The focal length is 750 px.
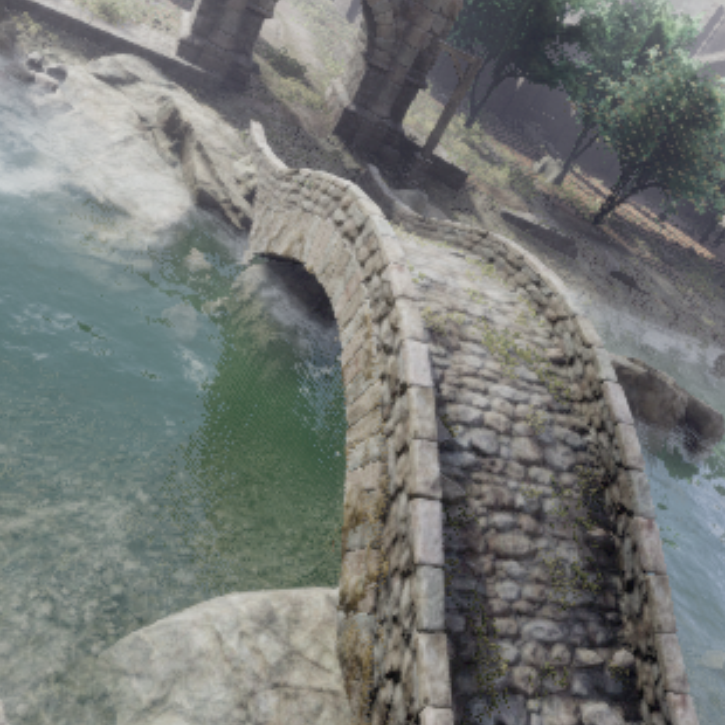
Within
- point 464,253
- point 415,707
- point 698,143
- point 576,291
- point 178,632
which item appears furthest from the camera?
point 698,143

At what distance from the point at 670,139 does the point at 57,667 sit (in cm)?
3047

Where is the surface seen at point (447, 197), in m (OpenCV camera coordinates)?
(3.10, -6.09, 26.62)

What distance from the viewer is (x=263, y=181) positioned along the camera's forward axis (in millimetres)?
17932

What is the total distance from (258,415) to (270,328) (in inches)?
93.2

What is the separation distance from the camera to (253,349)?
54.0ft

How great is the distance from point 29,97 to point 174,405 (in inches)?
376

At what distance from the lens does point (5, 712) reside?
7847 millimetres

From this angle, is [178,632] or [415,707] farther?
[178,632]

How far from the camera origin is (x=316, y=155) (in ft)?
74.7

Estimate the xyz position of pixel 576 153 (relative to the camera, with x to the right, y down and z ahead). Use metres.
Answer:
(11.60, -11.48, 39.47)

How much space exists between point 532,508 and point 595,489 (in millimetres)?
1162

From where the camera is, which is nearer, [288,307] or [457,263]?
[457,263]

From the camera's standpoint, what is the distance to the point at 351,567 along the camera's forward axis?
1005 cm

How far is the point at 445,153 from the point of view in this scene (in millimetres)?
27871

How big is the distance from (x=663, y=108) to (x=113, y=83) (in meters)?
22.4

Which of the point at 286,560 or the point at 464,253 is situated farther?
the point at 464,253

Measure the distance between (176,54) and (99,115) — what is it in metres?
5.02

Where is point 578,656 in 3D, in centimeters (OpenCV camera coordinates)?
(280, 371, 1009)

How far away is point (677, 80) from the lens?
97.5 ft

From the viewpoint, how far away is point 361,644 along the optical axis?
943 centimetres

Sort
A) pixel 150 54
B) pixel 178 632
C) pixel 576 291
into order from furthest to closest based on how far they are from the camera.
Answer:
pixel 576 291 > pixel 150 54 > pixel 178 632

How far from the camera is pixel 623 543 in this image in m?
11.0
